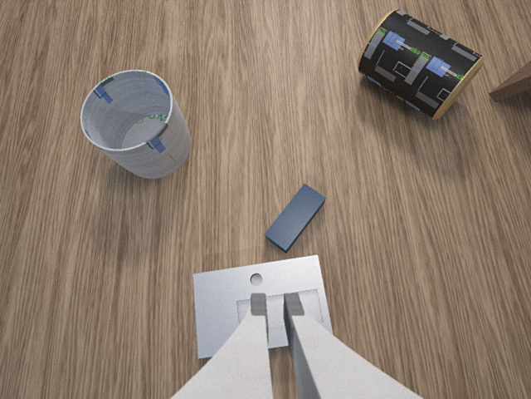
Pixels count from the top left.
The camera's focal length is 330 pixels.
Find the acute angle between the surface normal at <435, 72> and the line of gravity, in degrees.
Approximately 38°.
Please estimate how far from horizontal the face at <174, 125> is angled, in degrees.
Approximately 89°.
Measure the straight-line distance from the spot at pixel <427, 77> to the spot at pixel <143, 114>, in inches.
Approximately 13 inches.
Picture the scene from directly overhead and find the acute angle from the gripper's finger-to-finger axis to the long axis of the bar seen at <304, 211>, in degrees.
Approximately 52°.
